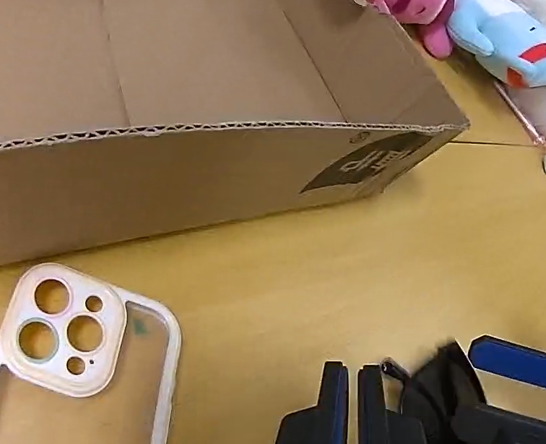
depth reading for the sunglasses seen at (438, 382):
9.0 inches
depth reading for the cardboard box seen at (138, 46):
10.1 inches
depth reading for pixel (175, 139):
5.2 inches
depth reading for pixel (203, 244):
8.7 inches
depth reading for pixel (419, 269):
11.6 inches
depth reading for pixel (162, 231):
7.9 inches
